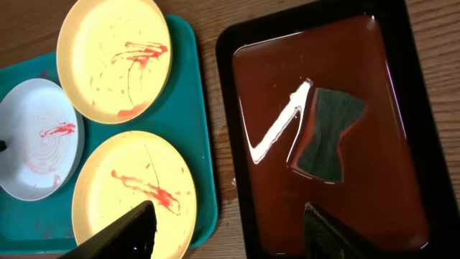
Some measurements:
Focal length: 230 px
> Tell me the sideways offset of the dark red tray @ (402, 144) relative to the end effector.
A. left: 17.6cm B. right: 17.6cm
B
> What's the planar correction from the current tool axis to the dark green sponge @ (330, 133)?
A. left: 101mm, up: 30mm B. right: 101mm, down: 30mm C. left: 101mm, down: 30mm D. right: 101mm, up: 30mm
B
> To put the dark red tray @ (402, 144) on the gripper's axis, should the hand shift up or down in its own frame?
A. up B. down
B
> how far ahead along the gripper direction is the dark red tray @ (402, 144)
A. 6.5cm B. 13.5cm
B
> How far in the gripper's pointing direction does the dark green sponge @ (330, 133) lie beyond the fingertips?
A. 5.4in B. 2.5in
A
